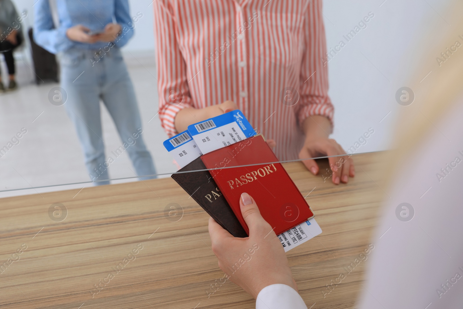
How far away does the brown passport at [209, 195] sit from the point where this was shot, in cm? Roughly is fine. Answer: Roughly 39 cm.
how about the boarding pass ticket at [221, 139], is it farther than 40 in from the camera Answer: No
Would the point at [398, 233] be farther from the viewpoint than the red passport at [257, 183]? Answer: No
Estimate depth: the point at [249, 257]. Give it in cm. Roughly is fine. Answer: 37 cm or so.
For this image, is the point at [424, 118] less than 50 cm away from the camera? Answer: Yes
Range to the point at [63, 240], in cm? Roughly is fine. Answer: Roughly 44 cm.
